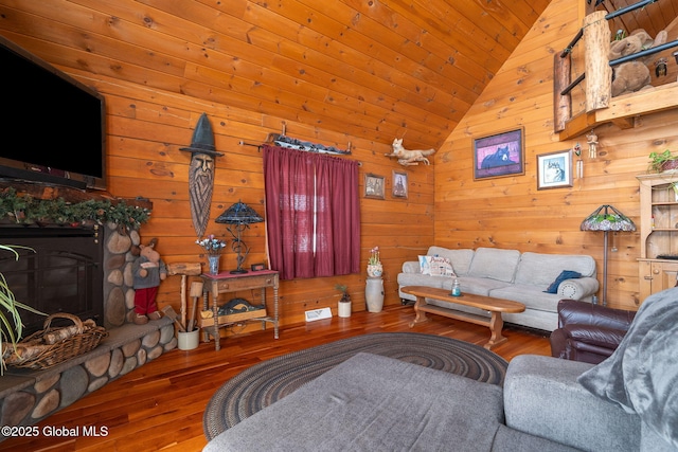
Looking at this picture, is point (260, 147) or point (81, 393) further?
point (260, 147)

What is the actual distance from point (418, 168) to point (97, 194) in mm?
4174

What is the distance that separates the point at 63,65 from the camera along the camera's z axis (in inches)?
97.0

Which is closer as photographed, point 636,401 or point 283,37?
point 636,401

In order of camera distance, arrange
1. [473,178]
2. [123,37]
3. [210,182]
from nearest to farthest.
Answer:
[123,37], [210,182], [473,178]

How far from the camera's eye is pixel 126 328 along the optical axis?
2.54 m

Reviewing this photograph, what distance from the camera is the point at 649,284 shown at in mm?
2992

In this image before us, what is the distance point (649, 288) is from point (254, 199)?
13.1 feet

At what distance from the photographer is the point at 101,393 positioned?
2125 millimetres

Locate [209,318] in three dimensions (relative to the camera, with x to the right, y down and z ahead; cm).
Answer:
(-124, 88, 302)

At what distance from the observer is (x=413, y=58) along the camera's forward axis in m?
3.62

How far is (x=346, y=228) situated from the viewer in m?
4.15

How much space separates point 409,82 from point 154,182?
10.0ft

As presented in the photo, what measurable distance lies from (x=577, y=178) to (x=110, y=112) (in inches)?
193

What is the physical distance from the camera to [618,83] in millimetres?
2891

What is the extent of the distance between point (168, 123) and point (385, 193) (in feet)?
9.46

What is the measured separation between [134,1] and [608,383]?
335 centimetres

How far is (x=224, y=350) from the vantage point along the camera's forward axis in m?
2.88

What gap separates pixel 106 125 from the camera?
2.69 metres

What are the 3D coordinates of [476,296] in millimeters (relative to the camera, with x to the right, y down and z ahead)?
(1411, 730, 3262)

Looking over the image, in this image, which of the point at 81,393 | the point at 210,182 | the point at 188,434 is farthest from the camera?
the point at 210,182

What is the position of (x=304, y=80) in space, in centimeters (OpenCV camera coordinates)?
(-37, -155, 338)

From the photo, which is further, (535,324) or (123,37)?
(535,324)
